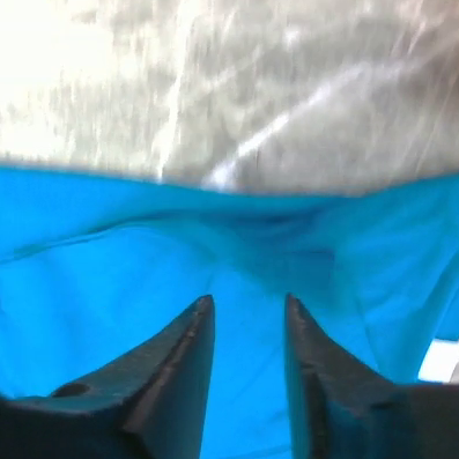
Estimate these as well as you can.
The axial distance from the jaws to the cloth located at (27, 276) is thirty-four millimetres.
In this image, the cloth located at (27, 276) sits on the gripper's left.
